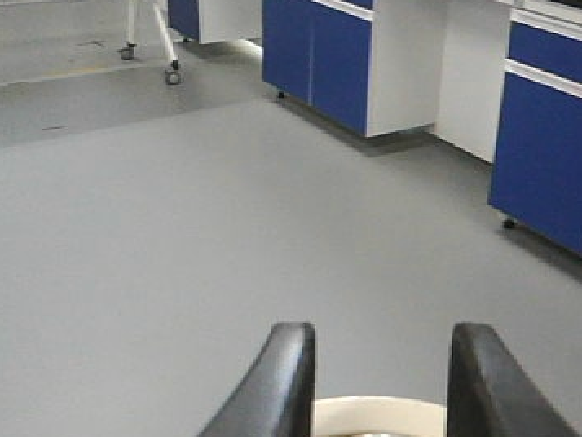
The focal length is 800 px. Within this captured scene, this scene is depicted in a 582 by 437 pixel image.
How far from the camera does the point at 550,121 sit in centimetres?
210.0

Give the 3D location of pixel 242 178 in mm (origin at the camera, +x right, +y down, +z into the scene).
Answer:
(-163, -138, 2773)

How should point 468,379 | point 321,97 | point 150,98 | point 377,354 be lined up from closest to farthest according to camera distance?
point 468,379
point 377,354
point 321,97
point 150,98

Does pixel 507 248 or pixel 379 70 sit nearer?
pixel 507 248

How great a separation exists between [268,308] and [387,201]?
737mm

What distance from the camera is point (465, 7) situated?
2.765 m

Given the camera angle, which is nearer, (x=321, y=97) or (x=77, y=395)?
(x=77, y=395)

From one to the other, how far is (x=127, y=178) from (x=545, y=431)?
273.9cm

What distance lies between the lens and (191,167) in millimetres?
2851

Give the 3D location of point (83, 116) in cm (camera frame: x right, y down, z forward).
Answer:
(-81.4, -40.9, 329.6)

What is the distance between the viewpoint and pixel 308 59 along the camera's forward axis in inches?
122.59

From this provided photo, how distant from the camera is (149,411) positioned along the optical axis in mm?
1709

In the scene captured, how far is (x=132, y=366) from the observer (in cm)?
184.3

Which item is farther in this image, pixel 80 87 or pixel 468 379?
pixel 80 87

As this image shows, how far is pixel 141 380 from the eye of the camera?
1796 millimetres

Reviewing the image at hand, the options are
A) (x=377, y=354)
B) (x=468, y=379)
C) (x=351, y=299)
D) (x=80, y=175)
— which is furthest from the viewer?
(x=80, y=175)

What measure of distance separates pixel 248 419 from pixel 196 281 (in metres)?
2.098

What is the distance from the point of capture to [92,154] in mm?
2943

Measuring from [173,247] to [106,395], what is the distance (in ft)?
2.125

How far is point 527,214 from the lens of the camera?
2268 millimetres

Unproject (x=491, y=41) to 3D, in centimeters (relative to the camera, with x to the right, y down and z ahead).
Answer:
(69.3, -61.3, 268.9)

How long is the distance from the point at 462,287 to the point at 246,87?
6.064 ft

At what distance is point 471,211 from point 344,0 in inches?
34.93
